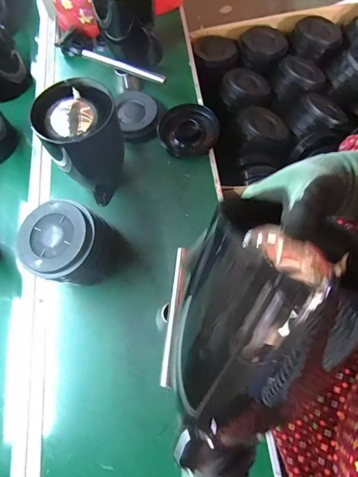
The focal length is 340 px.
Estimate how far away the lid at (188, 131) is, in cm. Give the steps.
Edges: (156, 131), (219, 131)
Real span ≈ 12.8 cm
Apparent span = 219 - 156 = 63 px
Distance = focal length · real span / apparent span = 340 · 12.8 / 63 = 69.1 cm
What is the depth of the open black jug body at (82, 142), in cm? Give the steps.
Edges: (44, 89), (114, 194)
Real span ≈ 21.9 cm
Apparent span = √((114 - 44)² + (194 - 89)²) = 126 px
Distance = focal length · real span / apparent span = 340 · 21.9 / 126 = 59.1 cm
